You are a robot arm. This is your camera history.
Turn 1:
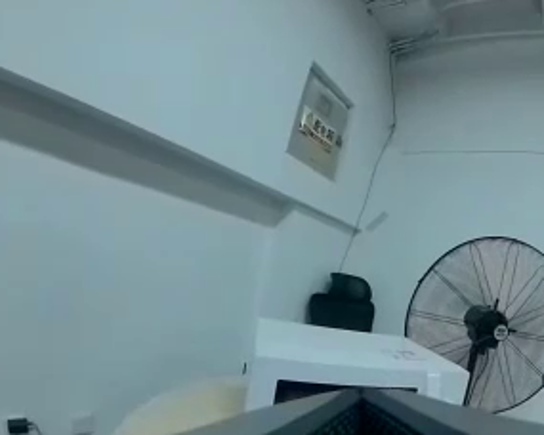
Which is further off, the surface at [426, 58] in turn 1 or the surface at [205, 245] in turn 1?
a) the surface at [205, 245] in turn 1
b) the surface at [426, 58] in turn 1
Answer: b
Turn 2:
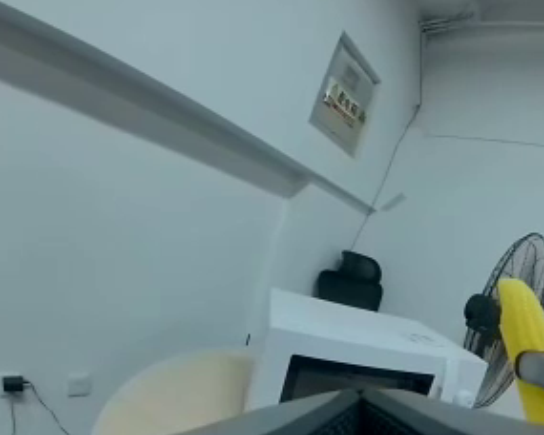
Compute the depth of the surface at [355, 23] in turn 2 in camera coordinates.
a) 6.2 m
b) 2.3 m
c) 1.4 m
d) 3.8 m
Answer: c
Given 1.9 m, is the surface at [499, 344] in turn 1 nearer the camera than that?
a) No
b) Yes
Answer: b
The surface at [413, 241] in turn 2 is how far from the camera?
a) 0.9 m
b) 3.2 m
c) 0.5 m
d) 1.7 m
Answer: d
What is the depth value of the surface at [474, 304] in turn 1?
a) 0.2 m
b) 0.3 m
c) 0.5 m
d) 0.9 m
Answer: d
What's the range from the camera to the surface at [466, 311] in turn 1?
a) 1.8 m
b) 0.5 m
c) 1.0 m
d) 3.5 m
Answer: c
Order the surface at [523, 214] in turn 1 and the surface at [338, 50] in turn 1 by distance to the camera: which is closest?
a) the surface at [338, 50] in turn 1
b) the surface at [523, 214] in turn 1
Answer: b
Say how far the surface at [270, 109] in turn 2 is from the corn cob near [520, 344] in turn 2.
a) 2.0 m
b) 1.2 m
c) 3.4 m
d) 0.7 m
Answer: b
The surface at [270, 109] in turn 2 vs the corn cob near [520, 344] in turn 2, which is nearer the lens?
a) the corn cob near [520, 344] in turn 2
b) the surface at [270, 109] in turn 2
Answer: a
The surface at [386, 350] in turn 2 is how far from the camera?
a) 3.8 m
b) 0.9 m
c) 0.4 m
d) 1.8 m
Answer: c
